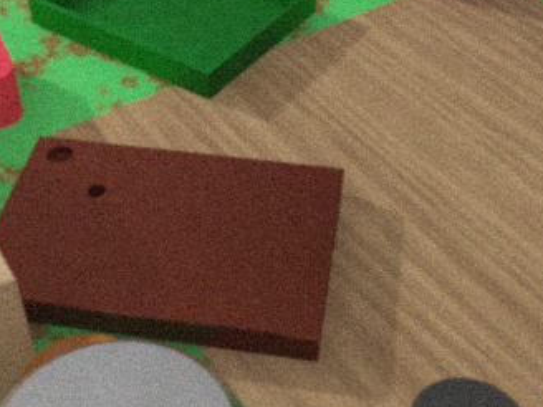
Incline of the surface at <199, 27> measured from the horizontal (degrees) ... 0 degrees
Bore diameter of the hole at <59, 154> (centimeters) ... 1.3 centimetres
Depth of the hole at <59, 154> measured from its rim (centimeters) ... 0.4 centimetres
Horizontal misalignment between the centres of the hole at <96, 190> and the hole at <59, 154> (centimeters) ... 3.5 centimetres
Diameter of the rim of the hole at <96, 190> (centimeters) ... 0.9 centimetres
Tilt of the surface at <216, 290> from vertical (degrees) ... 90 degrees
